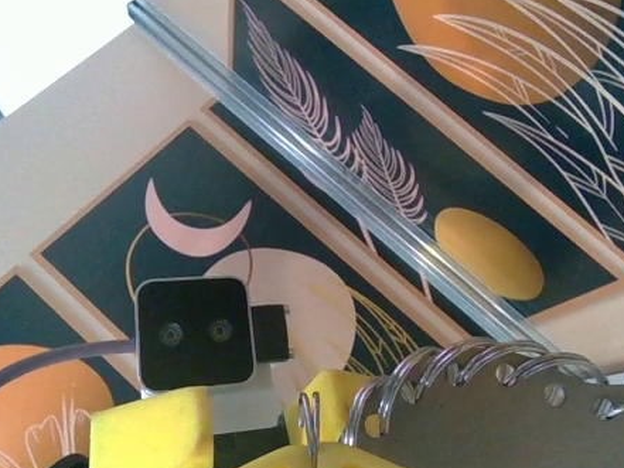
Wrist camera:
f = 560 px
**The spot at (474,294) — depth in cm?**
86.2

**Identify whichever of the spot at (510,284) and the spot at (413,65) lies farther from the camera.**
spot at (510,284)

**From where this photo was taken, how far away is the spot at (16,259) in cm?**
79.6

**Find the distance between the spot at (437,212) and the camera. (Unit: cm)**
80.9

**Estimate how far from the lens the spot at (447,318) is. (Unit: cm)**
86.9

**The spot at (331,362) is how far from the camera in cm?**
82.0

**What distance separates the spot at (474,294) from the spot at (331,362) in cm?**
24.5

